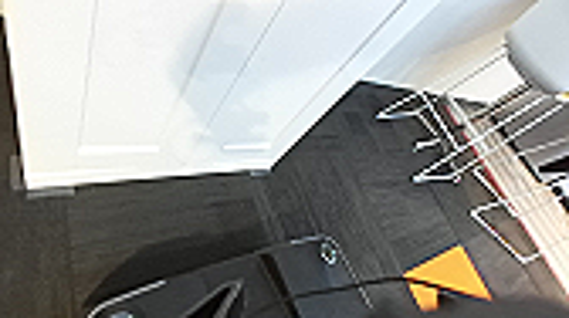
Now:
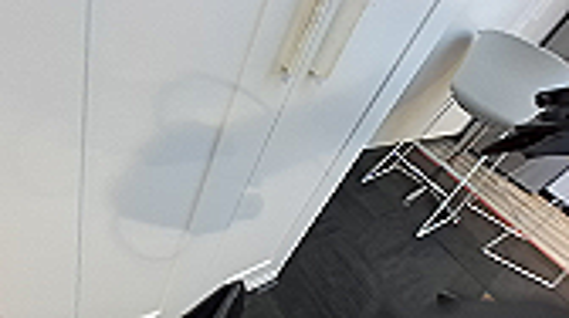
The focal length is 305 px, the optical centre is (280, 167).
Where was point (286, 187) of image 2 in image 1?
[305, 52]
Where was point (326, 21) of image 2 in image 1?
out of view
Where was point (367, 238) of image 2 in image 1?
[366, 165]
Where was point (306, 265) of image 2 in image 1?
[301, 168]
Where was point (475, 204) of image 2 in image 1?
[481, 172]
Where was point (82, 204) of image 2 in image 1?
out of view
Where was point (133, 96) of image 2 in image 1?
out of view
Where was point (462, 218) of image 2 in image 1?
[462, 179]
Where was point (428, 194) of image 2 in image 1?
[438, 147]
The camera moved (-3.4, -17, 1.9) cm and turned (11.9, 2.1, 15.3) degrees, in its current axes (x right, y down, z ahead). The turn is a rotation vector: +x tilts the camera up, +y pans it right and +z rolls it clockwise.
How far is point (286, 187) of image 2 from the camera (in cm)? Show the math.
In image 1: (305, 52)
Lens distortion: small
Corrected for the turn = (305, 52) rotated by (-11.9, -2.1, -15.3) degrees = (271, 118)
Disparity in y = 118 - 187 = -69 px
Pixels from centre = 118 - 167 = -49 px
Depth = (focal length · move down - pixels from centre · move ahead) / disparity = (305 · (-17) - (-49) · 1.9) / (-69) = (-5185 - (-93.1)) / (-69) = -5091.9 / (-69) = 73.8 cm
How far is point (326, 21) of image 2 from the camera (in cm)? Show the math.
In image 1: out of view, so can't triangulate
Depth ≈ 43.8 cm
